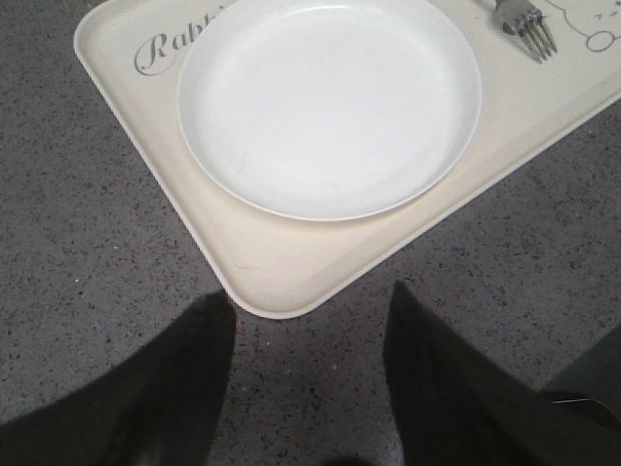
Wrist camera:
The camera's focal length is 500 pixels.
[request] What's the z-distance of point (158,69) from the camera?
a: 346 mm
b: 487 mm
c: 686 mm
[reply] a
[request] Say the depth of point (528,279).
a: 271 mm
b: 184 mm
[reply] a
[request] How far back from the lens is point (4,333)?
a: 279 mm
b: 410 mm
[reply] a
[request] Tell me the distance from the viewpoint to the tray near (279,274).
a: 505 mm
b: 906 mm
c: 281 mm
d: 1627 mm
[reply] c
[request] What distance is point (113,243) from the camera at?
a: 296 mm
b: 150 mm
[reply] a
